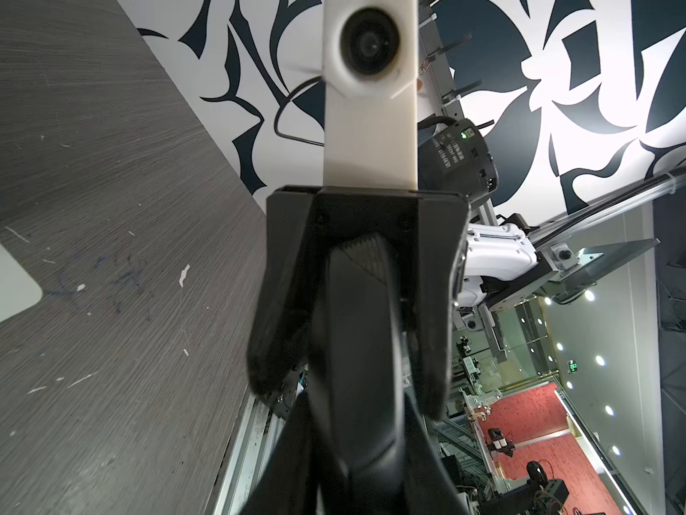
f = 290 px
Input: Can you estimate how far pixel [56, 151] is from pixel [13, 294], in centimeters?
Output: I'd say 15.0 cm.
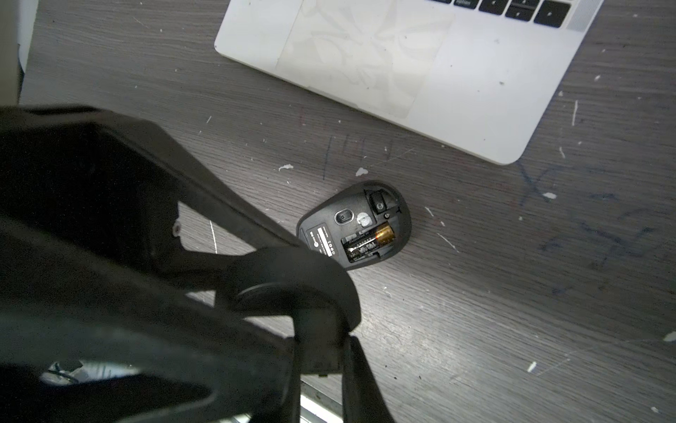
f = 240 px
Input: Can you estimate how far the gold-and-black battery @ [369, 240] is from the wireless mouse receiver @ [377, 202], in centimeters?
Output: I'd say 2.8 cm.
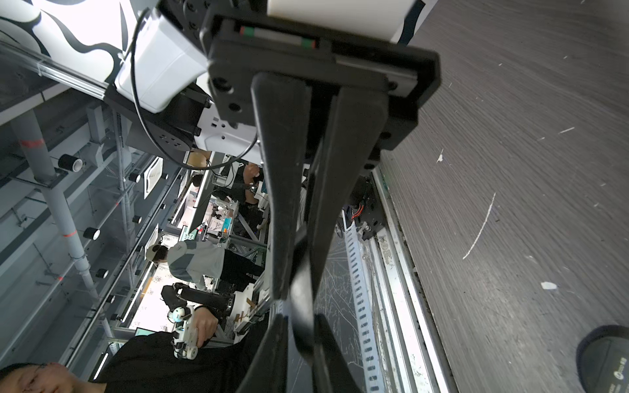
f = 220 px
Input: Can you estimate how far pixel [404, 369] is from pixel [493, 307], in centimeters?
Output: I'd say 13.5 cm.
